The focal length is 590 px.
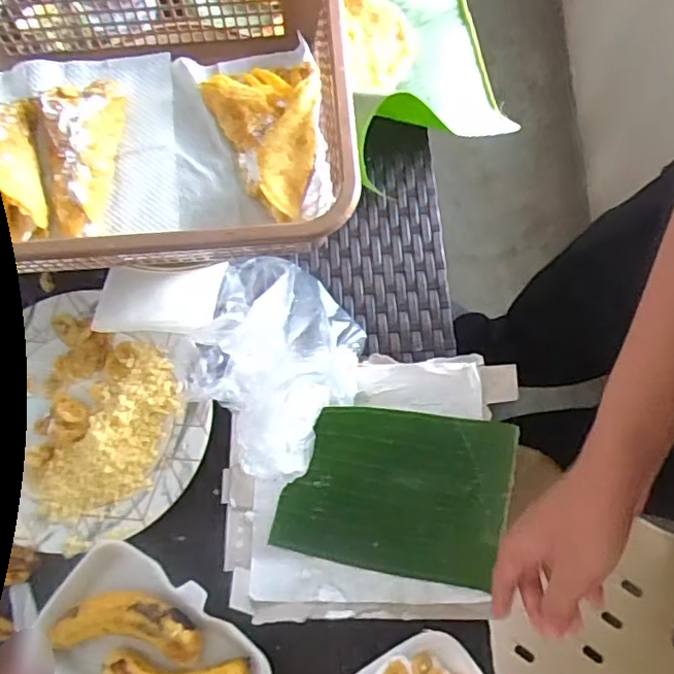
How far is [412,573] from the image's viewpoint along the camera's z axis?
484 mm

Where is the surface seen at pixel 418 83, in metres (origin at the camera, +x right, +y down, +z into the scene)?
(0.084, -0.260, 0.607)

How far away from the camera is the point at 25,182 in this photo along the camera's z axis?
46.7cm

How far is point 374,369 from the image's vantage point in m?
0.518

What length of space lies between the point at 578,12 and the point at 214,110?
124.5 centimetres

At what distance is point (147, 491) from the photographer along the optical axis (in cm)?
49.4

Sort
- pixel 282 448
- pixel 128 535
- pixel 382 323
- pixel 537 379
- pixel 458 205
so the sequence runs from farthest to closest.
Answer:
pixel 458 205
pixel 537 379
pixel 382 323
pixel 128 535
pixel 282 448

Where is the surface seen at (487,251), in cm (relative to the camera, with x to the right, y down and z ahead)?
(34.1, -19.2, 133.6)

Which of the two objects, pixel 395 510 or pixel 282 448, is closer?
pixel 282 448

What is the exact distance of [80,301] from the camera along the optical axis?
537 mm

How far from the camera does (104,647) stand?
465mm

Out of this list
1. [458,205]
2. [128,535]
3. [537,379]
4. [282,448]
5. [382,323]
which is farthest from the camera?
[458,205]

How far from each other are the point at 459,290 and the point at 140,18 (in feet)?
3.212

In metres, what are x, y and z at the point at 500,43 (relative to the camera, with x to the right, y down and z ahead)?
(0.360, -0.646, 1.302)

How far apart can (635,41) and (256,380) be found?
1482mm

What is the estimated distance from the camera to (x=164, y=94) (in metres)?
0.514

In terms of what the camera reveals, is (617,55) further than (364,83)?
Yes

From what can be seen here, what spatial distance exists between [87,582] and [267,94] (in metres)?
0.421

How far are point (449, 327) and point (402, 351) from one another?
0.052 m

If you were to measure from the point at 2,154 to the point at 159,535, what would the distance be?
1.087 feet

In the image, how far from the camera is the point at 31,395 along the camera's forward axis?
1.703 ft

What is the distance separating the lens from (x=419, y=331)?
55.0cm

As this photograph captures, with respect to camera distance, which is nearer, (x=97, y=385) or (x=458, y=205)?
(x=97, y=385)
